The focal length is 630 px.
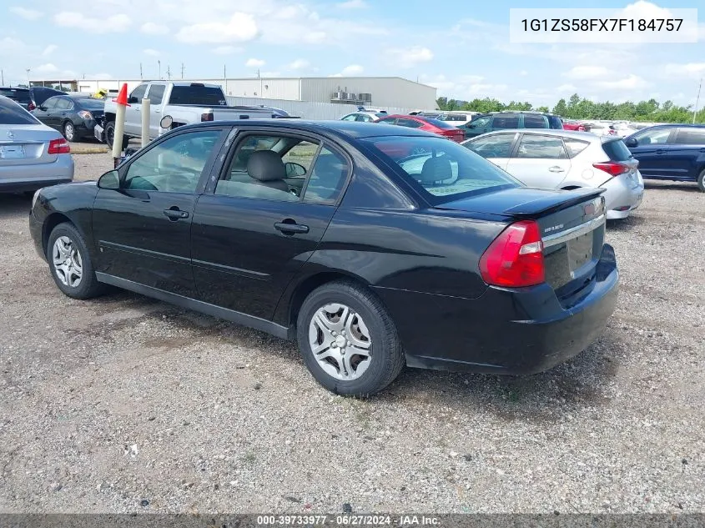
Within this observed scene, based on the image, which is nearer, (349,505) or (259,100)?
(349,505)

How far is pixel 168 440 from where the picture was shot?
327cm

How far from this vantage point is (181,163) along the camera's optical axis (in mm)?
4598

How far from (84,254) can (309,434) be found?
2847 millimetres

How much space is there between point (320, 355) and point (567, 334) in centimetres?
141

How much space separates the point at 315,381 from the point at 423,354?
87 centimetres

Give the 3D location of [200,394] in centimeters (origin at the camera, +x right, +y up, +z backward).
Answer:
(-90, -78, -377)

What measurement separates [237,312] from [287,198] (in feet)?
2.79

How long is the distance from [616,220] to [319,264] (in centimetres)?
788

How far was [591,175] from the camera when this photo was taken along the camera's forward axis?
9.01 metres

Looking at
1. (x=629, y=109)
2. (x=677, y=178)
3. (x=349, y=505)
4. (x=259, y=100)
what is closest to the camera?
(x=349, y=505)

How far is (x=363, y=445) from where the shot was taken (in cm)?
326

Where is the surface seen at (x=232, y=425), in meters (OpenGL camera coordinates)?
(-0.65, -0.88, -3.42)

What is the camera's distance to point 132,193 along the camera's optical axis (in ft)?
15.6

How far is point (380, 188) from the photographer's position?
11.8ft

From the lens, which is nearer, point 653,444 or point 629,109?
point 653,444

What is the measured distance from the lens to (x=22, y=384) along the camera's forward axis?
384cm

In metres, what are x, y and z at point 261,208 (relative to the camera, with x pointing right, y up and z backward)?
(-0.57, 0.35, -3.96)

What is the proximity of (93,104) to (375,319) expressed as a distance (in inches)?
779

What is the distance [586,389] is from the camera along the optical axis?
12.9 feet

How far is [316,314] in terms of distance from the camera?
12.3 ft

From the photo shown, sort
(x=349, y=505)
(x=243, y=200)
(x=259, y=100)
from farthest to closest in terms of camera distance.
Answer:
(x=259, y=100) → (x=243, y=200) → (x=349, y=505)

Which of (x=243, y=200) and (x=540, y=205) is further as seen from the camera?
(x=243, y=200)
